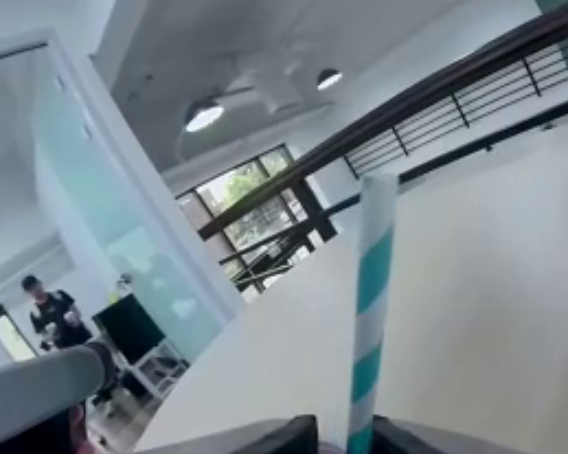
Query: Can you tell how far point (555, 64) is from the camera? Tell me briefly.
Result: Maybe 434 cm.
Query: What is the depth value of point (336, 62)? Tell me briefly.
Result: Close to 646 cm.
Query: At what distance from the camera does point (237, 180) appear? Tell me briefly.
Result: About 602 cm from the camera.
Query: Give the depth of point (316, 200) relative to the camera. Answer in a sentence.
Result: The depth is 140 cm.
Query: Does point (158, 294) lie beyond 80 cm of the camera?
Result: Yes
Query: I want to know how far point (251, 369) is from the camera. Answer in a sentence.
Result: I'd estimate 45 cm.
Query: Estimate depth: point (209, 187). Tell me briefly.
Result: 570 cm or so.
